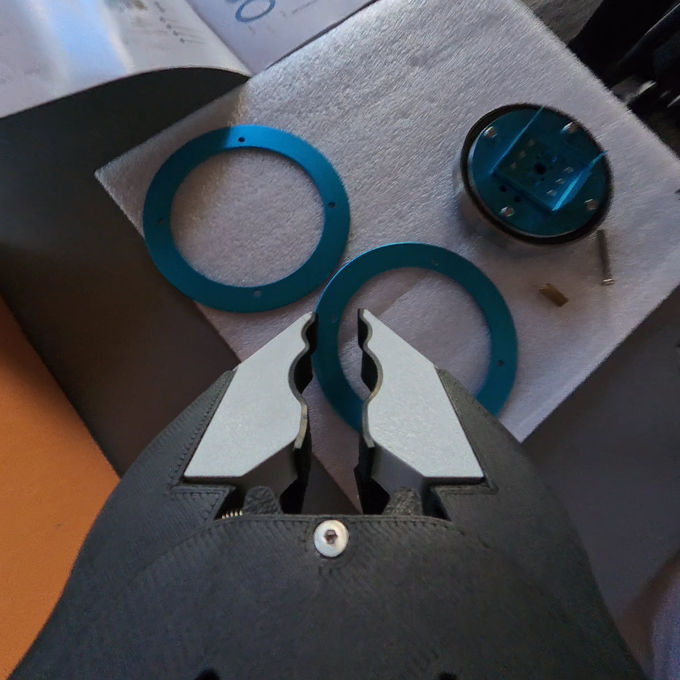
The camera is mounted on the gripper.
Q: how far the white foam sheet at <404, 110> from the brass standoff at <553, 294>
[A] 0.34 metres
[B] 0.23 metres
[C] 0.50 metres
[D] 0.15 metres
A: [D] 0.15 metres
Q: what is distance of the white foam sheet at <404, 110> to the camera
[A] 0.33 metres
[B] 0.19 metres
[C] 0.11 metres
A: [B] 0.19 metres
Q: Give me the depth of the screw at <603, 257>.
[A] 0.18 metres
[B] 0.09 metres
A: [A] 0.18 metres
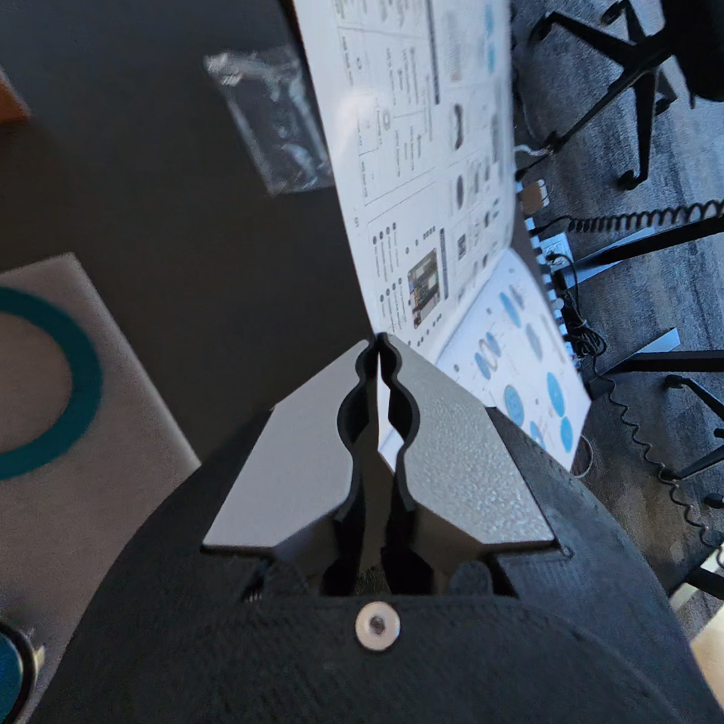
Q: how far pixel <610, 280> from the white printed booklet at <419, 134>
[A] 1.54 metres
[B] 1.08 metres
A: [A] 1.54 metres
Q: what is distance of pixel <341, 716> to the camera
[A] 0.02 metres
[B] 0.01 metres
[C] 0.04 metres
[D] 0.08 metres
A: [C] 0.04 metres
Q: Give me the depth of pixel <331, 330>.
[A] 0.31 metres
[B] 0.54 metres
A: [A] 0.31 metres
